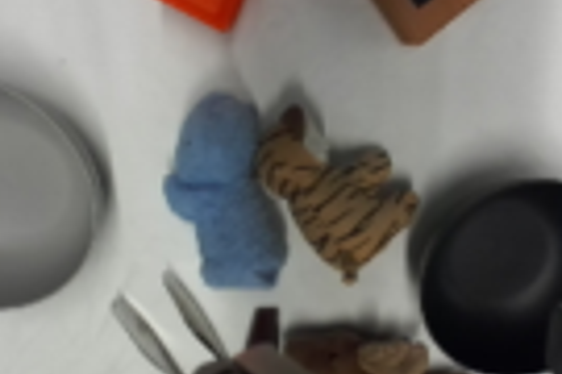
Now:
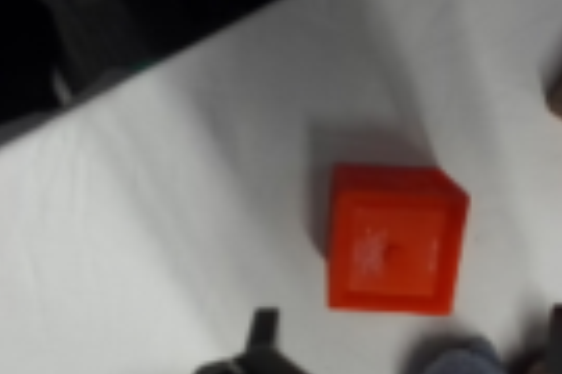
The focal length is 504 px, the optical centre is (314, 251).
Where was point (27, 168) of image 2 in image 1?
out of view
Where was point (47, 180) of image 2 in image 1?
out of view
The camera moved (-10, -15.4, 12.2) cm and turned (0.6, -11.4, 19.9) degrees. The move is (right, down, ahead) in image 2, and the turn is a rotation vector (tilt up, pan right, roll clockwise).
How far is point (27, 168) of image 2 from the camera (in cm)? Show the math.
Same point in image 1: out of view, so can't triangulate
Depth ≈ 25.7 cm
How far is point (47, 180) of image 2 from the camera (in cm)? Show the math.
Same point in image 1: out of view, so can't triangulate
Depth ≈ 25.9 cm
